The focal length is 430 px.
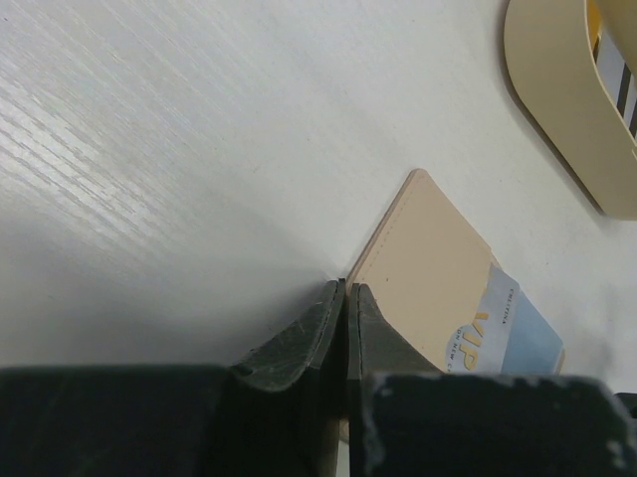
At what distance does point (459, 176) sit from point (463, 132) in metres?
0.020

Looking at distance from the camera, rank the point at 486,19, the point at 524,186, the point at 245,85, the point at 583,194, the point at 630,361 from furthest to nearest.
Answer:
the point at 630,361
the point at 583,194
the point at 524,186
the point at 486,19
the point at 245,85

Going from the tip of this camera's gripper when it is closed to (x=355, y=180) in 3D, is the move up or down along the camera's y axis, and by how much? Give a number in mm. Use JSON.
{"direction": "up", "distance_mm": 39}

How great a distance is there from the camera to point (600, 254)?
273 millimetres

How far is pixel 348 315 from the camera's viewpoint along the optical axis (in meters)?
0.119

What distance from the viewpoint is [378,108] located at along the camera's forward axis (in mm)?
163

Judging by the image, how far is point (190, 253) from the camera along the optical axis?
0.414 ft

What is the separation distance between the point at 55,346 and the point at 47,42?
0.072m

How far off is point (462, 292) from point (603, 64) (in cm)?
18.2

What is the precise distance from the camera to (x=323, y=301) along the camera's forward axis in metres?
0.121

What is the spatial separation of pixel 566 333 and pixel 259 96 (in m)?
0.229

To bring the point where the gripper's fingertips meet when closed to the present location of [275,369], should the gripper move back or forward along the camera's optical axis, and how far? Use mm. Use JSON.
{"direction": "back", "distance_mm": 72}

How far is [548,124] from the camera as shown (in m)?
0.212

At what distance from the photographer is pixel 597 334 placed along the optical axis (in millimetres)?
273

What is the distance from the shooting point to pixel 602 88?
0.175 meters

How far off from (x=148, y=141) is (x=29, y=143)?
26 mm

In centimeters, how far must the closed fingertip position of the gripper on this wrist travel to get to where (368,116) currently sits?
6.5

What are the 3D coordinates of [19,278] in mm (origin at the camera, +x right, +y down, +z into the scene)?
(-68, 9, 106)

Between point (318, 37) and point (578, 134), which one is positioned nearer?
point (318, 37)

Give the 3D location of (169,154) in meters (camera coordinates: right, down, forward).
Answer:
(-0.040, -0.023, 0.123)

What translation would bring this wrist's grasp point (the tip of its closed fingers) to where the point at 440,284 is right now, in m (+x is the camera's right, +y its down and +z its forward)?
(0.040, 0.001, 0.028)

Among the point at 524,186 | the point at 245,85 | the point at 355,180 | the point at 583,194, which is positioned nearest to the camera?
the point at 245,85

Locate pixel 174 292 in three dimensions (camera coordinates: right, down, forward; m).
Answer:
(-0.039, 0.015, 0.124)

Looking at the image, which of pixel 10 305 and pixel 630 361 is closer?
pixel 10 305

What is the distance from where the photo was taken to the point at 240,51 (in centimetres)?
13.3

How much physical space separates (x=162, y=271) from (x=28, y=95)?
0.051 m

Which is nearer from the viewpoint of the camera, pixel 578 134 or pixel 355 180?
pixel 355 180
